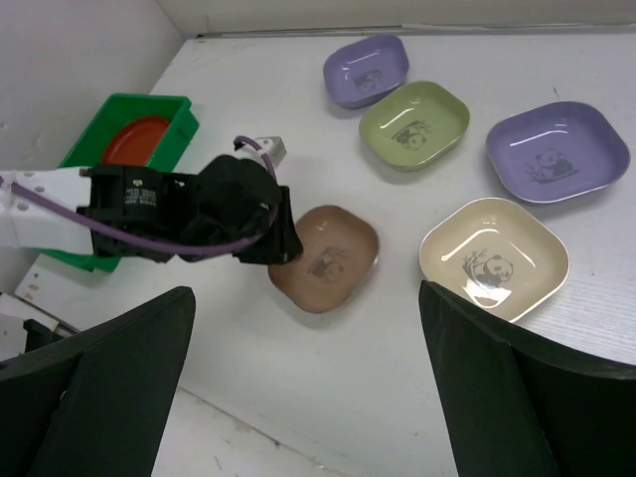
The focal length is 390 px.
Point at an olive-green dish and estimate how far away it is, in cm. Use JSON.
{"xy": [420, 119], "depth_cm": 60.7}
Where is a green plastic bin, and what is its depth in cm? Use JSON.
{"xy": [122, 108], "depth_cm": 85.7}
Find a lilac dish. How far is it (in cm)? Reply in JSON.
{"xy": [557, 151], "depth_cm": 51.0}
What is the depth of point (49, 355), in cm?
8.3
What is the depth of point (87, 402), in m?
0.081
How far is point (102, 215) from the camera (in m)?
0.317
